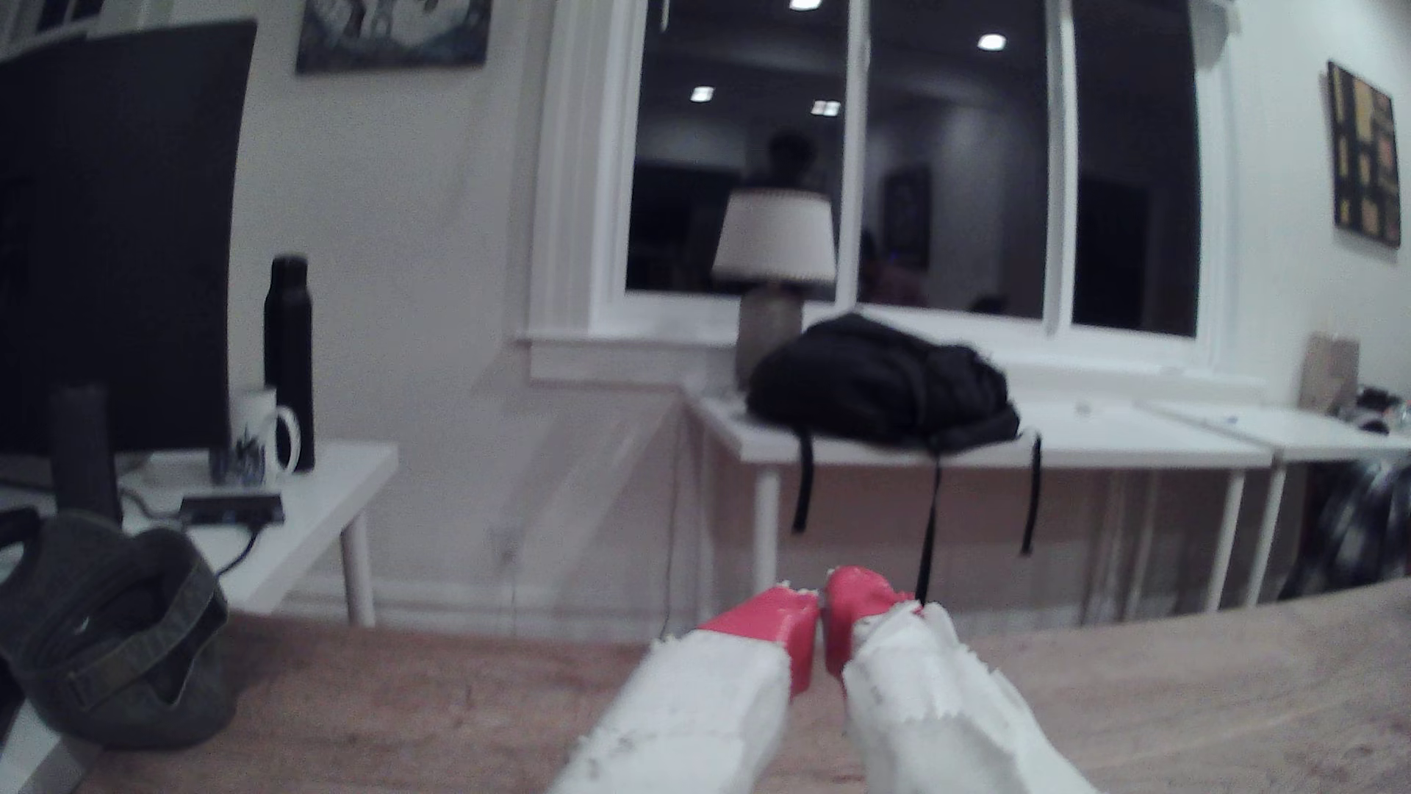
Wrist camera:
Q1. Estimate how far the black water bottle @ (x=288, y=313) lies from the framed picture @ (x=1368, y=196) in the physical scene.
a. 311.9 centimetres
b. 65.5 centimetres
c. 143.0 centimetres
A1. a

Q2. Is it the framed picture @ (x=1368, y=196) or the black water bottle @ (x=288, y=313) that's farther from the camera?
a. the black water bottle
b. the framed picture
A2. b

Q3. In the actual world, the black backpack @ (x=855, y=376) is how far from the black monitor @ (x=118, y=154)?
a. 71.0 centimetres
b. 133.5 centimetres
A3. b

